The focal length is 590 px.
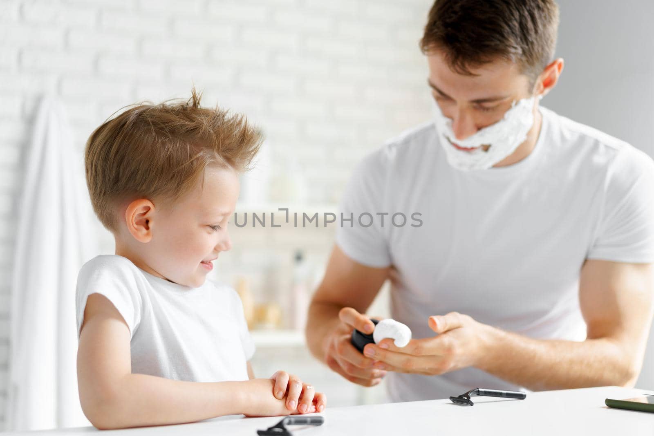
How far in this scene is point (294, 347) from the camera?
8.61 ft

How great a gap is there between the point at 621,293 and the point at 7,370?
84.6 inches

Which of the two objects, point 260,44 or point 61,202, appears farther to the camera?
point 260,44

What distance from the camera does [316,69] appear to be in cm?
268

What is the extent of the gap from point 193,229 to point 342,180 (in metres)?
1.94

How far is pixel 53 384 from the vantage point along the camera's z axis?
2061 mm

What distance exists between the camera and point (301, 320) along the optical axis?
2.47 meters

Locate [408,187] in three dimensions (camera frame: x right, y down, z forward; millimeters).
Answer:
(193, -73, 1414)

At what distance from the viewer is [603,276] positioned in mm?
1208

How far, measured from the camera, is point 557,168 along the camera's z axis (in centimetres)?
132

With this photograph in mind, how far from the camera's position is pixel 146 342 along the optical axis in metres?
0.79

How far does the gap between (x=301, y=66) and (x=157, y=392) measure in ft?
7.12

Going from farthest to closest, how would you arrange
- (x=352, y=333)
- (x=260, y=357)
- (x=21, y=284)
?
(x=260, y=357)
(x=21, y=284)
(x=352, y=333)

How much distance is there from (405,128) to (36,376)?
1.86m

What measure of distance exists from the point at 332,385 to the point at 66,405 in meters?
1.13

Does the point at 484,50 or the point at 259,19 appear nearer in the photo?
the point at 484,50

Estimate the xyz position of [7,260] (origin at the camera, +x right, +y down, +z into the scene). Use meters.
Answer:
(-1.21, 0.16, 2.26)

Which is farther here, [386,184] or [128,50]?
[128,50]

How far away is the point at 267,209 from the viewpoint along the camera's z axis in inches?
94.6

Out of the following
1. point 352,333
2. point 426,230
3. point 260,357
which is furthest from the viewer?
point 260,357

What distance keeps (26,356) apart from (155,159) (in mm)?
1568

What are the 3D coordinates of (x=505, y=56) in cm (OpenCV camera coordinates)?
(35, -32, 116)

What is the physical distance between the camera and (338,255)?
1.45m
